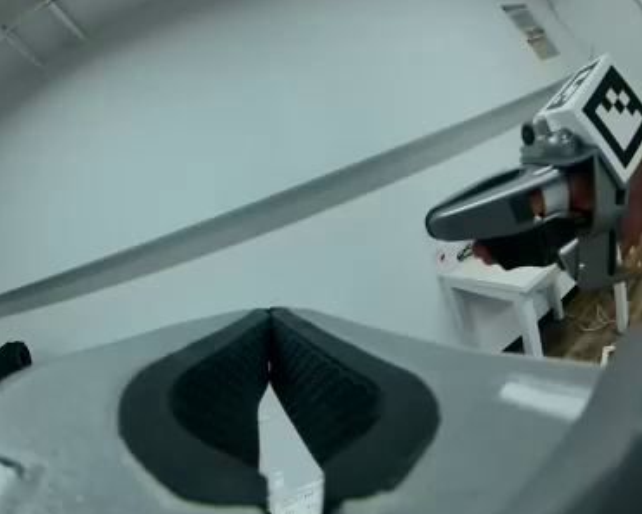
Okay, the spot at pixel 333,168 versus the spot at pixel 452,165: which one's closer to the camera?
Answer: The spot at pixel 333,168, it seems.
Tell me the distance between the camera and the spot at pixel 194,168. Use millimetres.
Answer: The camera is 1127 millimeters from the spot at pixel 194,168.
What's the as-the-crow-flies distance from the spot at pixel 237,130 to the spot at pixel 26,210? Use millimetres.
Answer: It comes to 1477 millimeters.
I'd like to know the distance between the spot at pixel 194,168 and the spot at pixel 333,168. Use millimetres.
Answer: I get 693 millimeters.
